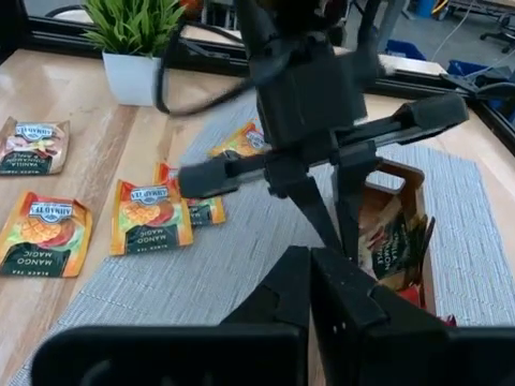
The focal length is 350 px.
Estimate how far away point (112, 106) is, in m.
0.423
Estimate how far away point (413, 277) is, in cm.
21.7
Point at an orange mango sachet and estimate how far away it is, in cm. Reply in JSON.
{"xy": [39, 233], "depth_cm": 27.6}
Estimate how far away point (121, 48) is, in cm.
37.5
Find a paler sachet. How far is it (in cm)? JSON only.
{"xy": [30, 145], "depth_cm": 34.6}
